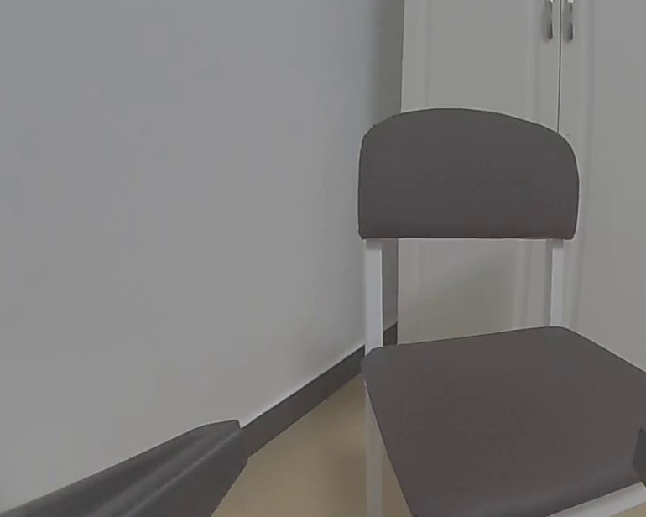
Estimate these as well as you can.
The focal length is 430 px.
Determine the distance from point (261, 295) to point (346, 195). [centimetres]
Answer:
about 41.0 cm
Check whether the distance from the camera to point (261, 295) exceeds 200 cm. Answer yes or no.
Answer:
no
Based on this photo, what's the distance between point (200, 342) and point (595, 493), in centimetres?
Answer:
about 79.2 cm
Which one's further back, point (595, 493) or point (346, 195)?
Answer:
point (346, 195)
At what distance from the camera does point (394, 204) appear, in centimetres?
Answer:
about 63.4 cm
